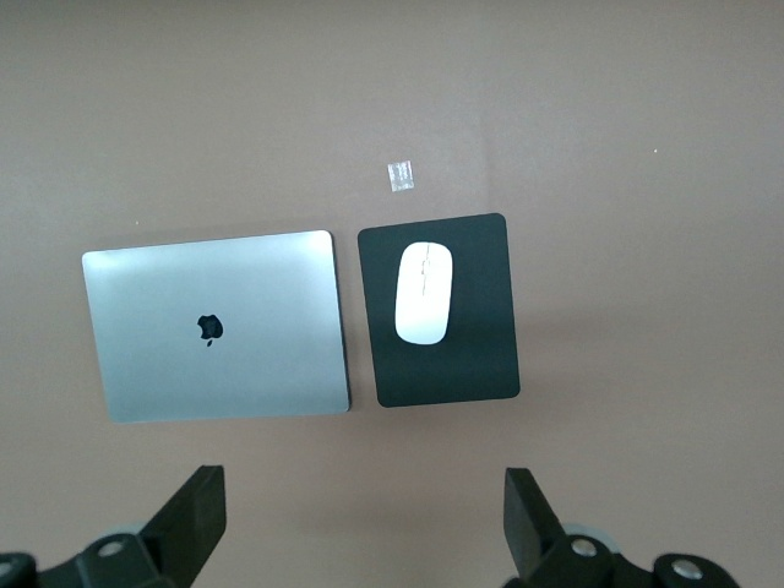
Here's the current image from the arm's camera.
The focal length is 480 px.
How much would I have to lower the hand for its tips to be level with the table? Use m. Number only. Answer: 0.37
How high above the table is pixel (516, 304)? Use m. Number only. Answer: 0.00
